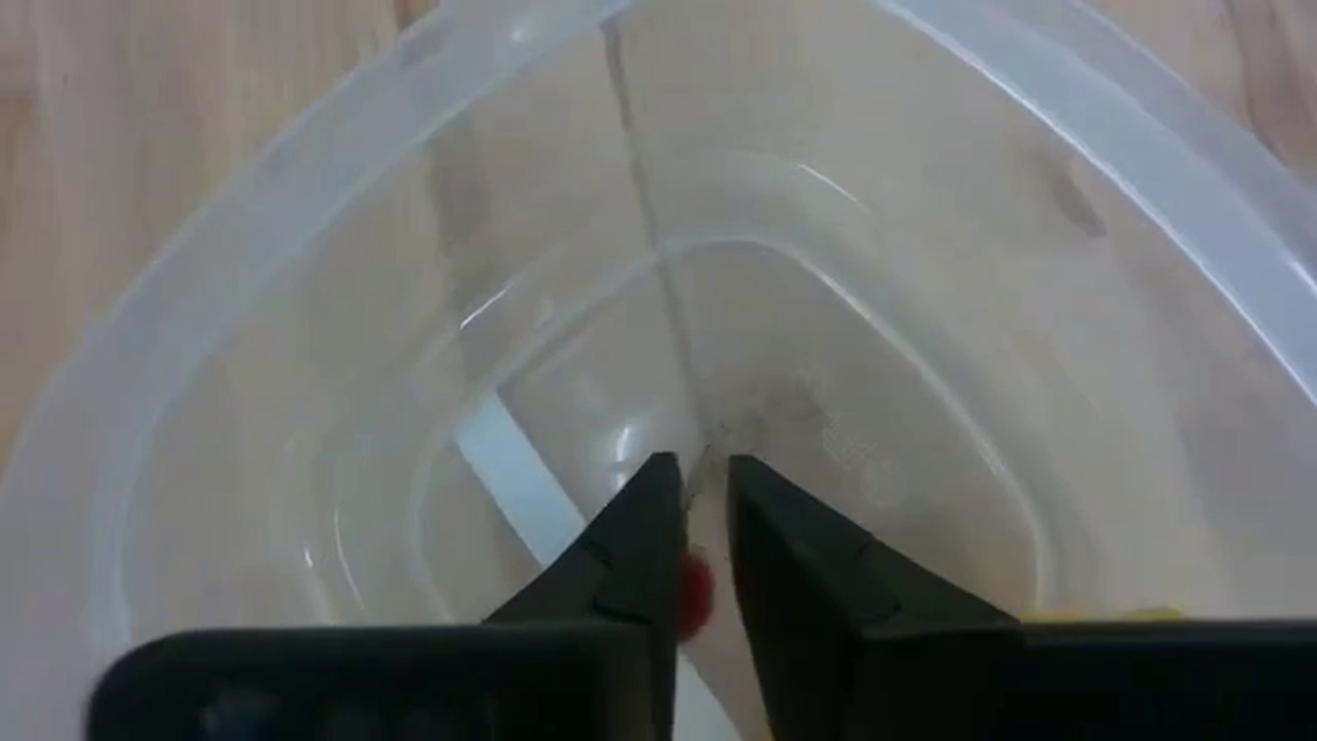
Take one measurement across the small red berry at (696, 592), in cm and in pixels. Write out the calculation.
Real size ≈ 1.5 cm
Edge pixels: (695, 635), (698, 555)
Size in pixels = √((698 − 695)² + (635 − 555)²) = 80 px
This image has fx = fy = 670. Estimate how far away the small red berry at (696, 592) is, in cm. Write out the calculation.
Distance = focal length × real size ÷ size in pixels = 670 × 1.5 ÷ 80 = 12.6 cm
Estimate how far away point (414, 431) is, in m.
0.14
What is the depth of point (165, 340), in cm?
14.8
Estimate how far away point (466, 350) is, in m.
0.14
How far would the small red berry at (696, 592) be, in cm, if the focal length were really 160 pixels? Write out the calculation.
Distance = focal length × real size ÷ size in pixels = 160 × 1.5 ÷ 80 = 3.0 cm
